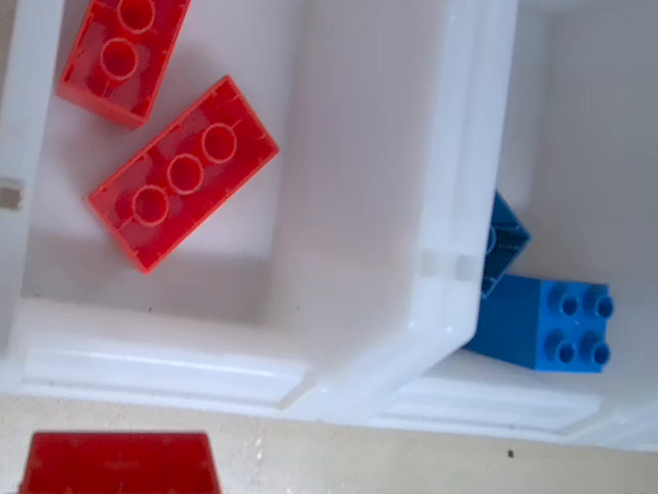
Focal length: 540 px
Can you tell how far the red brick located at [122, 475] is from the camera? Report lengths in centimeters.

8.1

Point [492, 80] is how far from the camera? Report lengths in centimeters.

16.8

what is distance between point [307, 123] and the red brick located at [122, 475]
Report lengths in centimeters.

15.3

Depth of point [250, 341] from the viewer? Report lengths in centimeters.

19.1

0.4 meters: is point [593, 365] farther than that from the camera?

No.

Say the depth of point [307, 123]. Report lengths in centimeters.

21.1

